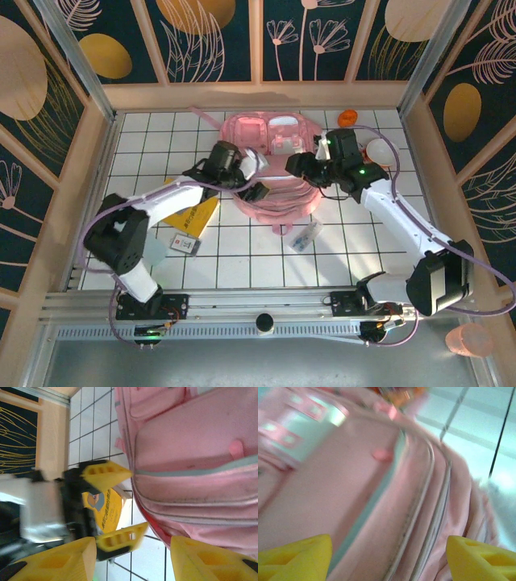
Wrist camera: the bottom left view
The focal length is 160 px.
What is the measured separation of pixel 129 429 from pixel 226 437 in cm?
19.1

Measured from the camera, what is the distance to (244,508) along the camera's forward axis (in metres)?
0.169

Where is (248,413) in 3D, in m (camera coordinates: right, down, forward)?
(0.131, -0.079, 0.173)

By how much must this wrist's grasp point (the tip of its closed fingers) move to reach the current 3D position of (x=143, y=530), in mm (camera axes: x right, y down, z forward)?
(15, 17, 89)

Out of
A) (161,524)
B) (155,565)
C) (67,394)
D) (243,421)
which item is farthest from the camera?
(67,394)

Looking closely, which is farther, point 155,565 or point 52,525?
point 155,565

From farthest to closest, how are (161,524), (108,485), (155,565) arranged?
(155,565) → (161,524) → (108,485)

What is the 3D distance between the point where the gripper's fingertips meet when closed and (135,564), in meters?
0.327

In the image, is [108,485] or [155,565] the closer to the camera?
[108,485]

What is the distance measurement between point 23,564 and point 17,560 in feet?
0.588

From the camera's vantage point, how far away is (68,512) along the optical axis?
0.179 m

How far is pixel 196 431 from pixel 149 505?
0.135 metres

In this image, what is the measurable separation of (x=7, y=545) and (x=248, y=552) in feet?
0.902

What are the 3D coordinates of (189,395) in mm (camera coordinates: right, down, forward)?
(92, -136, 238)

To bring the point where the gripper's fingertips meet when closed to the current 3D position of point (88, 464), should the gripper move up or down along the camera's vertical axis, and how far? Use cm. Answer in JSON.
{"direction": "up", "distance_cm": 6.2}

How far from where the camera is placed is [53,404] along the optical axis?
0.736 m

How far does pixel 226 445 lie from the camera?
0.617ft

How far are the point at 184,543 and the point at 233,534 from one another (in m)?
0.137

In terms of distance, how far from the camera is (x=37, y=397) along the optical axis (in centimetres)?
69.1

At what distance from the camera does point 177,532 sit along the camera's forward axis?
244 mm

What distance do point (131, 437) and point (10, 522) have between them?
0.796ft

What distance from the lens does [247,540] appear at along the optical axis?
0.167 m

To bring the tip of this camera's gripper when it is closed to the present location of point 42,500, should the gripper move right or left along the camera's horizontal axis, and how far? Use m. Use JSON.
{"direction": "left", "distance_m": 0.070}

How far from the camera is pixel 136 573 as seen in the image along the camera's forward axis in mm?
376

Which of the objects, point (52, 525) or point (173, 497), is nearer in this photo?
point (52, 525)

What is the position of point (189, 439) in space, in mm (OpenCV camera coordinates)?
(86, -66, 225)

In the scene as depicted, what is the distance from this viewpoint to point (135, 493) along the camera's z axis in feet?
1.046
